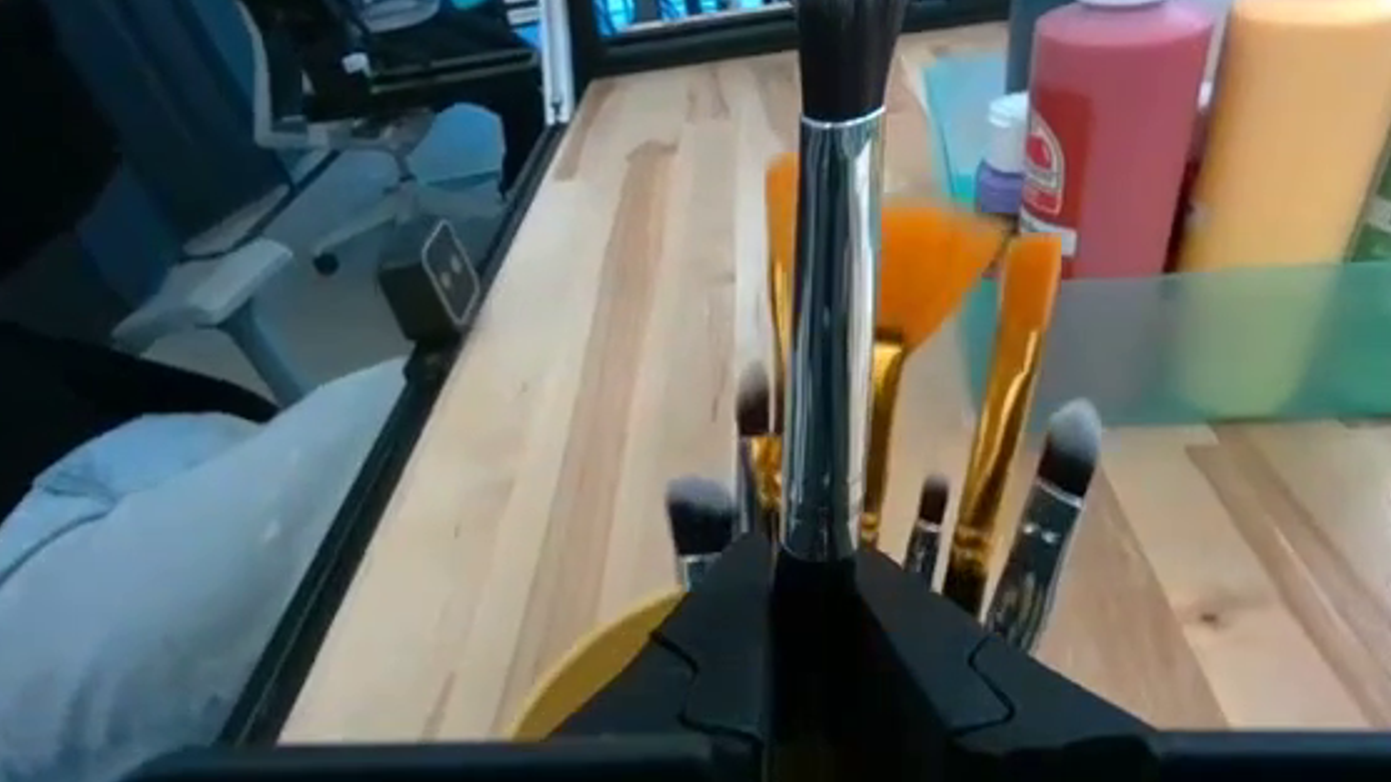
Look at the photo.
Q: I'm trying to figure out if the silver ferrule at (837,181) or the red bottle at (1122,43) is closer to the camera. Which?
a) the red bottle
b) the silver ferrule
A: b) the silver ferrule
